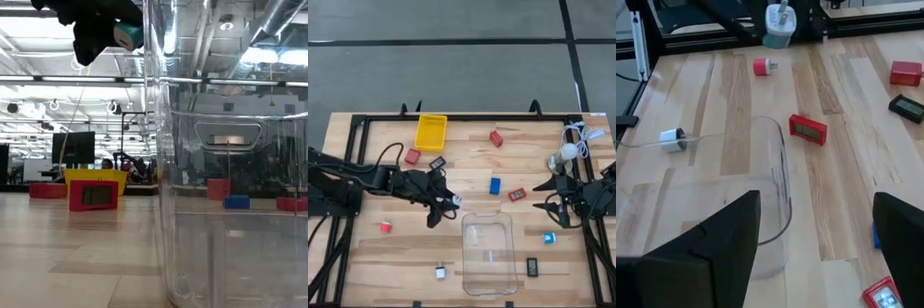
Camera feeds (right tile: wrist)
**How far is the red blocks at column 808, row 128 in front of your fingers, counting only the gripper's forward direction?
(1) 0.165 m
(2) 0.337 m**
(2) 0.337 m

